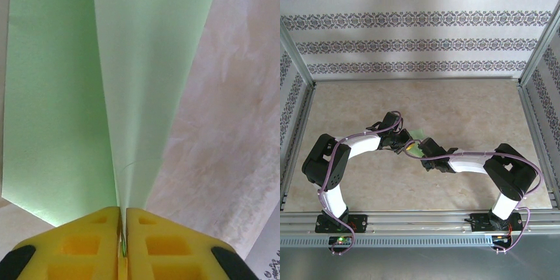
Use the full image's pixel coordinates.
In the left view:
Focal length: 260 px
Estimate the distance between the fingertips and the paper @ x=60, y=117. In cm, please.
4.7

